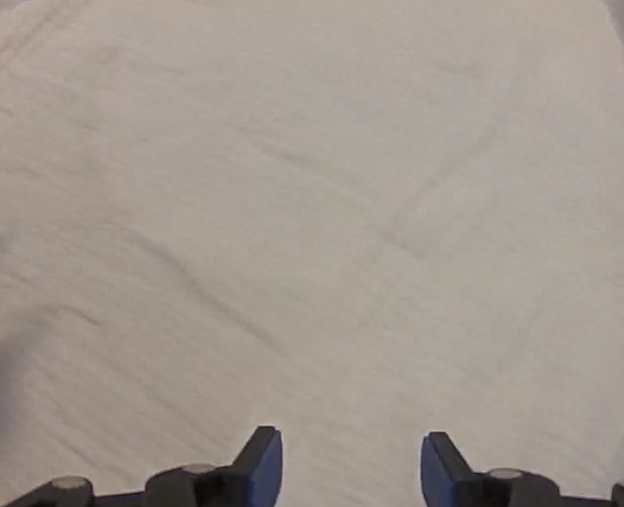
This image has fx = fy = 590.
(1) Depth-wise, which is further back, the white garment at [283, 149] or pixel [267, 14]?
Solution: pixel [267, 14]
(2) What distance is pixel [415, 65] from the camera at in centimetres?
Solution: 33.1
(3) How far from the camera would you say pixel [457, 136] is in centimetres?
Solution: 30.2
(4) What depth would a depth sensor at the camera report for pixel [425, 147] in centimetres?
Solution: 30.0
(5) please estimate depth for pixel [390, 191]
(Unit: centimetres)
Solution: 28.7
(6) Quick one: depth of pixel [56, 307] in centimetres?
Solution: 26.6
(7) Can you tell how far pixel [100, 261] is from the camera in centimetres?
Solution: 27.6
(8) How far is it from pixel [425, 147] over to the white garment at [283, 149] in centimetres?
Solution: 7.2
